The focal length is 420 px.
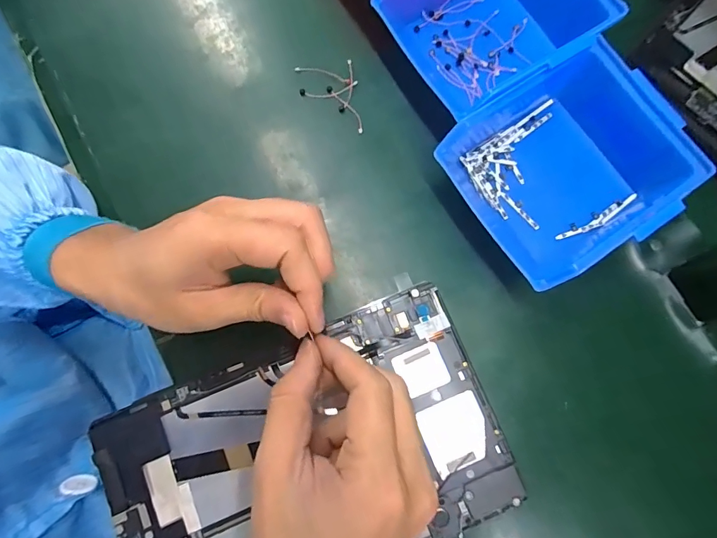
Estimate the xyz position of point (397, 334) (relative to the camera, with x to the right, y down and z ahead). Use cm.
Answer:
(2.6, 4.3, 28.0)

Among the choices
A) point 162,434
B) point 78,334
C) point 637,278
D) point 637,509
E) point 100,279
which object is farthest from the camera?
point 637,509

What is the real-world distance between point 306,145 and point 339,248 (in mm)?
88

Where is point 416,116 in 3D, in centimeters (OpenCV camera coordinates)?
(4.7, -12.5, 34.0)

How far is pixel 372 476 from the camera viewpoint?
0.530 ft

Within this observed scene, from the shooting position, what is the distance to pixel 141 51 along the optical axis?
0.338 m

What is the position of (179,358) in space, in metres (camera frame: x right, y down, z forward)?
(-0.129, 0.064, 0.305)

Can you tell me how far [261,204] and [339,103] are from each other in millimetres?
159

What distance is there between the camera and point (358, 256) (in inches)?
12.64

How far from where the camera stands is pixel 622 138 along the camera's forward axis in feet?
1.021

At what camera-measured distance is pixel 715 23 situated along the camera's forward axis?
13.49 inches

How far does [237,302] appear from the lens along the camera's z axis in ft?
0.707

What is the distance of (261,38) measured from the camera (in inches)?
13.79

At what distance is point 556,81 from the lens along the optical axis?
1.080 ft

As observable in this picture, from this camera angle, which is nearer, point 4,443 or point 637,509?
point 4,443

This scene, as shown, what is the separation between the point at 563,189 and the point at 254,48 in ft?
0.911

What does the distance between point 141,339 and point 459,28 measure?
415 millimetres

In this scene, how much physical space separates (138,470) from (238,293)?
142 mm

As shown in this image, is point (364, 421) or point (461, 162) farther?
point (461, 162)

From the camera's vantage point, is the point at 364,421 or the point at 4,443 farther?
the point at 4,443

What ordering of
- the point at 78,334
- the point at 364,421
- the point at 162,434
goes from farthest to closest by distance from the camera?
the point at 78,334 → the point at 162,434 → the point at 364,421

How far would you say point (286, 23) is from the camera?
0.354m

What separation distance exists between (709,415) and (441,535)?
1.663 ft
